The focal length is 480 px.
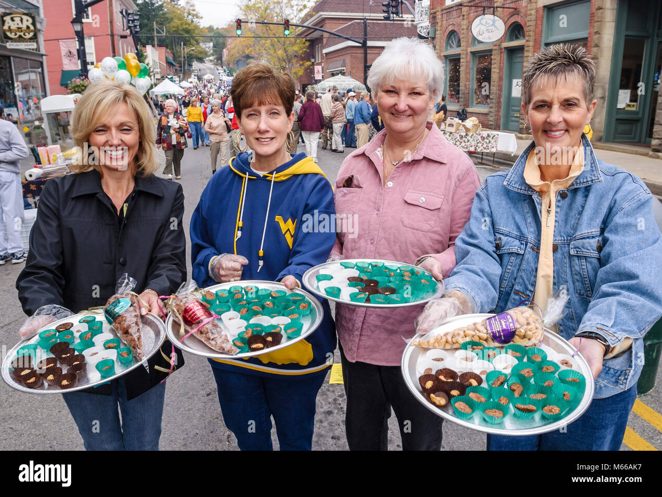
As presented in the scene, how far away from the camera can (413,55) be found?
2280 mm

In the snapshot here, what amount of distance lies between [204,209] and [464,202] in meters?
1.36

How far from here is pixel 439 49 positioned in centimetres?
2709

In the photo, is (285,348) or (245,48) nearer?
(285,348)

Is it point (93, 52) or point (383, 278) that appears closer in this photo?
point (383, 278)

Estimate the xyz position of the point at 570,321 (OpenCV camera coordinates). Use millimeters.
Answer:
(970, 294, 1938)

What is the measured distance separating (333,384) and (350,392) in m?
1.67

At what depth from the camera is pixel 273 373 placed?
7.84ft

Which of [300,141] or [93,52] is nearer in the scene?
[300,141]

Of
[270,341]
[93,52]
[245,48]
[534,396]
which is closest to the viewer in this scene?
[534,396]

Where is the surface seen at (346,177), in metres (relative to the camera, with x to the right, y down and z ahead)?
(0.08, -0.38, 2.57)

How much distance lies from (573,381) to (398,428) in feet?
7.01

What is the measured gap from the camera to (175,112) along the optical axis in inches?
611

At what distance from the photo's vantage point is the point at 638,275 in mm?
1725

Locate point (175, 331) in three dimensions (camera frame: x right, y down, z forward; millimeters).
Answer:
(-693, 370, 2132)

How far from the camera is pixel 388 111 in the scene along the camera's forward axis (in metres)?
2.37

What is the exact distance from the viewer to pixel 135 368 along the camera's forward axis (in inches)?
90.5

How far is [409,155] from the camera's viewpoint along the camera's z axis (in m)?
2.40

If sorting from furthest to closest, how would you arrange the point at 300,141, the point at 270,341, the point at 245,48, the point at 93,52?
the point at 245,48, the point at 93,52, the point at 300,141, the point at 270,341

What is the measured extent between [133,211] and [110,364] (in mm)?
805

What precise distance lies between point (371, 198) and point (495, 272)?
28.7 inches

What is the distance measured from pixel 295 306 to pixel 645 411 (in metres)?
2.98

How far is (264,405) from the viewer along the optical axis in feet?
8.19
